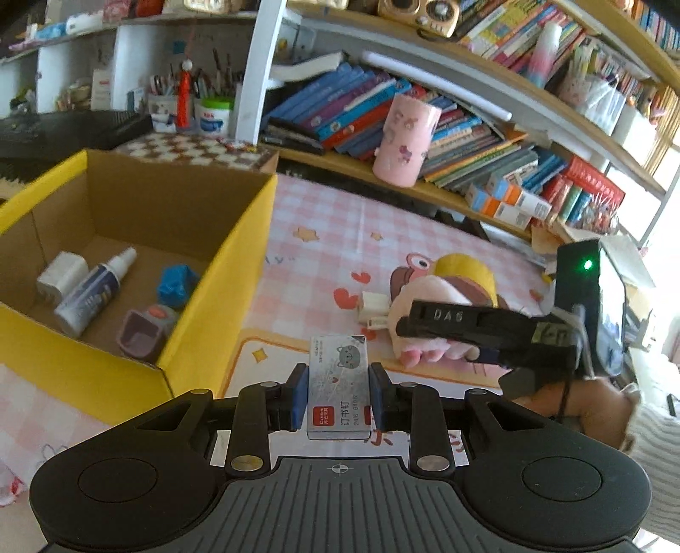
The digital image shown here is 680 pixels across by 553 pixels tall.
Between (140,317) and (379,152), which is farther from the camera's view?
(379,152)

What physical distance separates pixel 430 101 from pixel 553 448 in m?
0.618

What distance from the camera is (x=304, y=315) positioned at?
1.027ft

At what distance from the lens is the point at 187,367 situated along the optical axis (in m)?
0.139

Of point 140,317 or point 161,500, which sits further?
point 140,317

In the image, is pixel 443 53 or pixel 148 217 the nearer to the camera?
pixel 148 217

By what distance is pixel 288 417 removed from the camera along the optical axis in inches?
3.71

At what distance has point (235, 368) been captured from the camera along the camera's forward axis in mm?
248

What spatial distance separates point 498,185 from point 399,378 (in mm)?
465

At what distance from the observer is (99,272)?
0.230 metres

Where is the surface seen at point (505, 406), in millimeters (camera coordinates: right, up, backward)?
(48, -33, -80)

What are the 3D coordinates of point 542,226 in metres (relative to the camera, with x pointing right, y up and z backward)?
(0.438, 0.145, -0.583)

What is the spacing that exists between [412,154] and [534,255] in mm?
329

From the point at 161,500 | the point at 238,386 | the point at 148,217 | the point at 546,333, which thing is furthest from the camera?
the point at 148,217

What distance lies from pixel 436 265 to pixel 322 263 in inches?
5.32

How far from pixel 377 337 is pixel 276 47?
61.4cm

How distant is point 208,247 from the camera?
312 millimetres

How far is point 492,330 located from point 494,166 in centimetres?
53.6

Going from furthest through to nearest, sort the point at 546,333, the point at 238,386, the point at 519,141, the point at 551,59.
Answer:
the point at 519,141, the point at 551,59, the point at 238,386, the point at 546,333

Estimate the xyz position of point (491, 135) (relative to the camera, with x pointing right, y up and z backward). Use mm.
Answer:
(305, 320, -536)

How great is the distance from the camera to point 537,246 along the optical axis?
555mm

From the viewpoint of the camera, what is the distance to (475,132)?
53.6cm

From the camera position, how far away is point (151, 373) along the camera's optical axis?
109 mm
